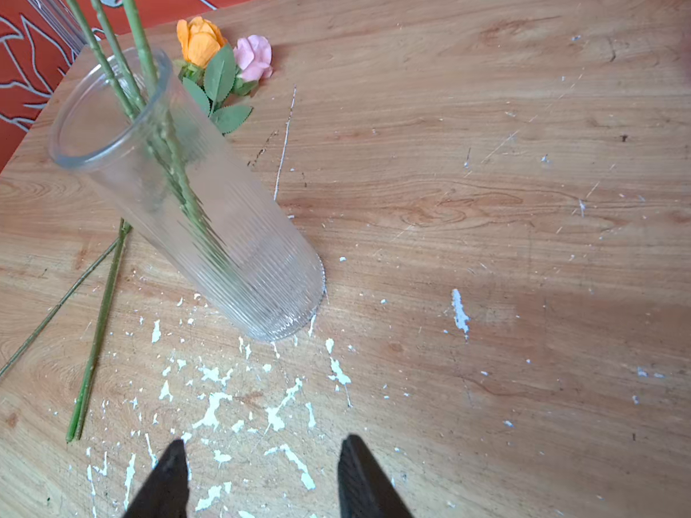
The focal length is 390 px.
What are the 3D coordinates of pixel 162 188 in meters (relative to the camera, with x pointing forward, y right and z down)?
(0.162, -0.084, -0.030)

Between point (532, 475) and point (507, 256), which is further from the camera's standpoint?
point (507, 256)

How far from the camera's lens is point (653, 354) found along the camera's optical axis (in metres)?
0.250

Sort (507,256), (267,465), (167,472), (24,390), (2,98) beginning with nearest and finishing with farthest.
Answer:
(167,472) → (267,465) → (507,256) → (24,390) → (2,98)

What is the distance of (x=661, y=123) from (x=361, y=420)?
277mm

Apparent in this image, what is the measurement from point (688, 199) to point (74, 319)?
0.507 m

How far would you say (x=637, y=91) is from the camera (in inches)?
12.64

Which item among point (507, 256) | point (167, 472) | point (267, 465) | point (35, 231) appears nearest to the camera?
point (167, 472)

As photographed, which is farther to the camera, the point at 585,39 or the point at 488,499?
the point at 585,39

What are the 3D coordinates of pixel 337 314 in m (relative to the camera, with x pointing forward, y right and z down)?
(0.301, -0.009, 0.039)

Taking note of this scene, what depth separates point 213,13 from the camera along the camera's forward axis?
566 millimetres

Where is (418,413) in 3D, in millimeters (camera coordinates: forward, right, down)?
(260, 42, 89)

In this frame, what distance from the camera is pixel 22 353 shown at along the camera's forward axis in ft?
1.188

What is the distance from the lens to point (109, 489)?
280mm

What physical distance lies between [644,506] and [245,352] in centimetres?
23.6

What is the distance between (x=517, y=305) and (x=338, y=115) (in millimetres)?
231

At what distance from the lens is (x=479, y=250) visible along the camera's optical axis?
0.973 feet

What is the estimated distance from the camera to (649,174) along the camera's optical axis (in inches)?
11.52

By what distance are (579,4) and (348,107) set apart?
0.209m

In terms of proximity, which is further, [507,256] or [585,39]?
[585,39]

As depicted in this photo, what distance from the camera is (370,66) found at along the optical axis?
40.9cm

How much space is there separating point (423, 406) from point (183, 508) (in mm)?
196

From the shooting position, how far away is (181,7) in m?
0.603
